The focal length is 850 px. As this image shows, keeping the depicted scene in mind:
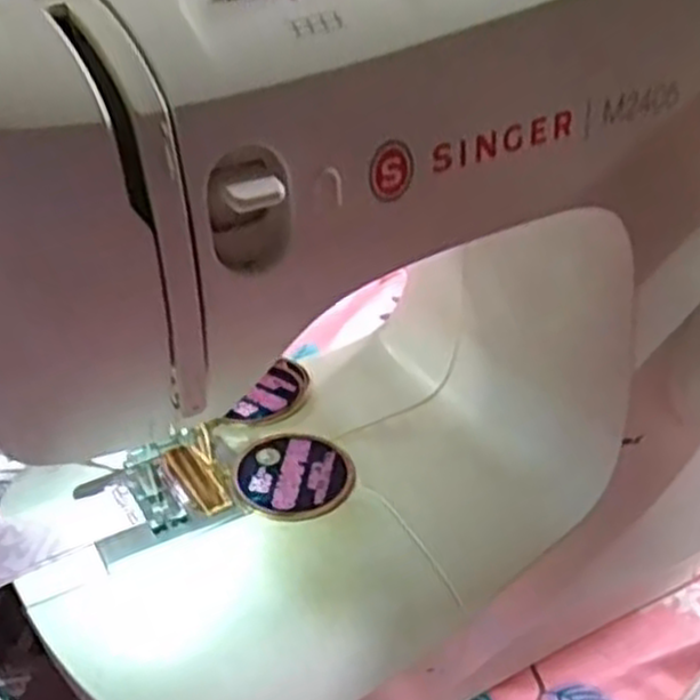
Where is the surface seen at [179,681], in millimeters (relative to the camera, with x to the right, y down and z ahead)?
(-60, 116, 285)

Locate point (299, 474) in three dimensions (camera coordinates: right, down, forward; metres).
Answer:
(-0.021, 0.053, 0.359)

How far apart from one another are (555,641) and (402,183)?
0.763ft

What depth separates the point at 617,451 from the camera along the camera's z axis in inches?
13.43

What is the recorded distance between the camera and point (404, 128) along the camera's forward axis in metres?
0.244

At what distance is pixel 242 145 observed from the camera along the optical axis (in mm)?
222

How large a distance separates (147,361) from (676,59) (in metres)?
0.190

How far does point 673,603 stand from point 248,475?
0.701ft

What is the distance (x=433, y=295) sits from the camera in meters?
0.405

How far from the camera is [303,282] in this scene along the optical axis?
25.2 centimetres

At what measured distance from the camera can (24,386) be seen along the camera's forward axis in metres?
0.260

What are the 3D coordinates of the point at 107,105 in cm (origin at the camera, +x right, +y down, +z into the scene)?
(-5.6, -5.5, 20.6)

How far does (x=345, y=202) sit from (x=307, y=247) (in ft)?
0.052

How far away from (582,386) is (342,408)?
111 millimetres

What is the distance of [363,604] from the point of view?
1.021 feet

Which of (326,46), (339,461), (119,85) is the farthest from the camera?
(339,461)

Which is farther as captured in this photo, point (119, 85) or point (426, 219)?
point (426, 219)

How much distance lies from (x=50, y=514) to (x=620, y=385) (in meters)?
0.233

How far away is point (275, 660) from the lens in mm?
294

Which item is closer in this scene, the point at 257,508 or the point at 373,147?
the point at 373,147

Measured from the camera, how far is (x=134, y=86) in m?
0.208

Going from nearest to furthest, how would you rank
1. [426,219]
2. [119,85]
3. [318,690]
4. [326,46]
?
[119,85] → [326,46] → [426,219] → [318,690]

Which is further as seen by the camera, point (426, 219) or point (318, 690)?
point (318, 690)
